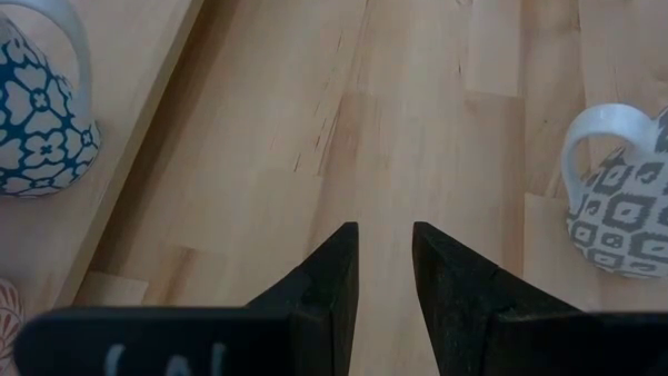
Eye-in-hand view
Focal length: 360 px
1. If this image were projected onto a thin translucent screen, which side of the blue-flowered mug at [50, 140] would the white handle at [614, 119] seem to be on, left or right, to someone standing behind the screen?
left
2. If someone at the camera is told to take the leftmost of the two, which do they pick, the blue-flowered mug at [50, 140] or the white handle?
the blue-flowered mug
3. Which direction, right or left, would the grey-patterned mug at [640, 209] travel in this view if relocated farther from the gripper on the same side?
right
